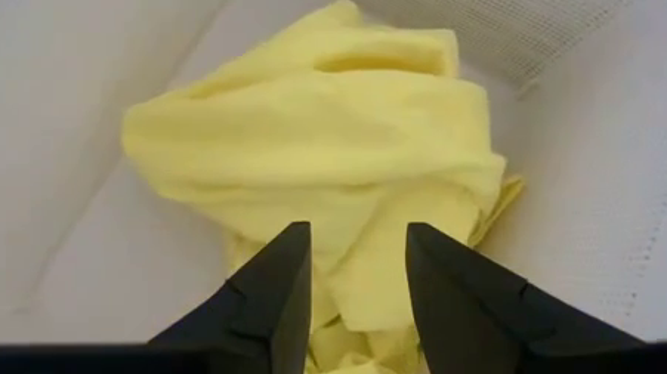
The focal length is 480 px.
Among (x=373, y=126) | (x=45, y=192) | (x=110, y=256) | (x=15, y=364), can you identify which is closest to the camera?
(x=15, y=364)

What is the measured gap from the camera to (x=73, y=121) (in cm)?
27.8

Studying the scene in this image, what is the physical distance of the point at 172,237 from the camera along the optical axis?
0.350 m

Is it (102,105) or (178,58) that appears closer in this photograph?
(102,105)

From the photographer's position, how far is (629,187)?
216mm

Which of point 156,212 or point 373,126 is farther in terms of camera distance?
point 156,212

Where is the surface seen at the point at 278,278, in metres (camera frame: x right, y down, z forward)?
(-0.009, 0.014, 0.077)

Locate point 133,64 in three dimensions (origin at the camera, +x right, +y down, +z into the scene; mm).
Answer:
(-133, -82, 310)

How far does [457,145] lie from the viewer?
0.808 ft

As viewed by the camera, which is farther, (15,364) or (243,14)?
(243,14)

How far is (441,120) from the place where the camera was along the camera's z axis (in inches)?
9.79

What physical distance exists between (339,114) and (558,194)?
13.1 centimetres

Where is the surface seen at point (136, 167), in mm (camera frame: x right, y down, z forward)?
(-121, -12, 291)

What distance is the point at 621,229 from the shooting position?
21.0 cm

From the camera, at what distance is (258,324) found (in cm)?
6.3

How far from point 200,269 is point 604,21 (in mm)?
314

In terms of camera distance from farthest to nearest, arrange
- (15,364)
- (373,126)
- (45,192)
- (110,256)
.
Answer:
(110,256) → (45,192) → (373,126) → (15,364)

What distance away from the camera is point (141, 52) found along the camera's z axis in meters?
0.310

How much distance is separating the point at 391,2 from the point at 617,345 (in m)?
0.358

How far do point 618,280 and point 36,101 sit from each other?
0.282 metres

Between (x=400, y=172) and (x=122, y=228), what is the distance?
0.712 ft

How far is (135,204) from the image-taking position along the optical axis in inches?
13.87

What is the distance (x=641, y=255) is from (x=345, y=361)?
17.6cm
